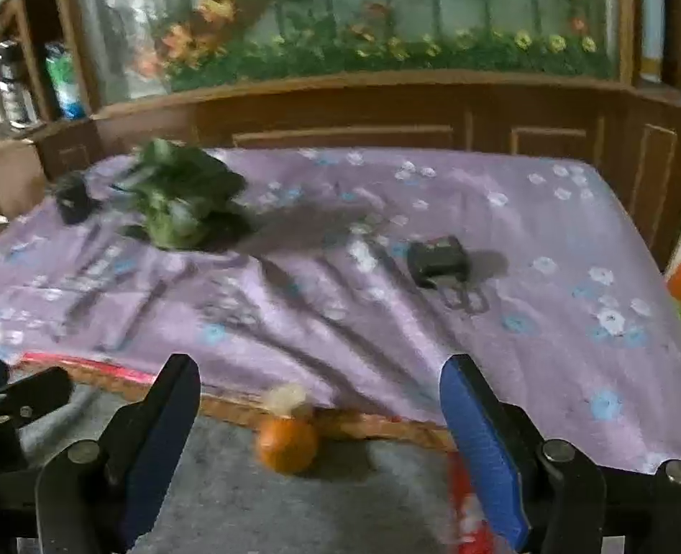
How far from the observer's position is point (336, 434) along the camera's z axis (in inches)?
10.01

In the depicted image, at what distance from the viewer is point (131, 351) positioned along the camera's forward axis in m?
0.335

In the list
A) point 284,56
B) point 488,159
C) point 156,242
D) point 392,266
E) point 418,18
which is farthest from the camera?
point 284,56

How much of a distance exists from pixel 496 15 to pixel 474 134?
1.234ft

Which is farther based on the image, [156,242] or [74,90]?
[74,90]

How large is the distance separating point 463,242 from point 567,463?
366 mm

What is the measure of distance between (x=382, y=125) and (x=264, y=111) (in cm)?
36.3

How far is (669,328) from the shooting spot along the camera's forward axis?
0.283 meters

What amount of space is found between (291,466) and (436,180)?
408 mm

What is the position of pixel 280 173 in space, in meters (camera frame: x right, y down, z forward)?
(-0.083, -0.143, 0.600)

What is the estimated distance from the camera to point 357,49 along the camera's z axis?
3.880ft

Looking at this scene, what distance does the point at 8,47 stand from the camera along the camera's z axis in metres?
1.318

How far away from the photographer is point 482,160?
0.564m

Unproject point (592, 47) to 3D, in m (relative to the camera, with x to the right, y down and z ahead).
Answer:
(0.758, -0.657, 1.023)

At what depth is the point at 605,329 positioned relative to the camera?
11.79 inches

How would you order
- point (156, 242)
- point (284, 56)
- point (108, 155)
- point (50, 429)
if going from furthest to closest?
1. point (108, 155)
2. point (284, 56)
3. point (156, 242)
4. point (50, 429)

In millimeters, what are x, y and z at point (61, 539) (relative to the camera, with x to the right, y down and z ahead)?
(-42, 42, 49)

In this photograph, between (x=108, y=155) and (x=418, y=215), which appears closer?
(x=418, y=215)

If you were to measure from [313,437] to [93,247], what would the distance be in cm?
40.6

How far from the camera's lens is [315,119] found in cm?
126.3

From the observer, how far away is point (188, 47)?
122.1cm

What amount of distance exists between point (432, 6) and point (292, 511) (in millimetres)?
1296

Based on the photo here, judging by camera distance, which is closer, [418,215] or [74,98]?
[418,215]
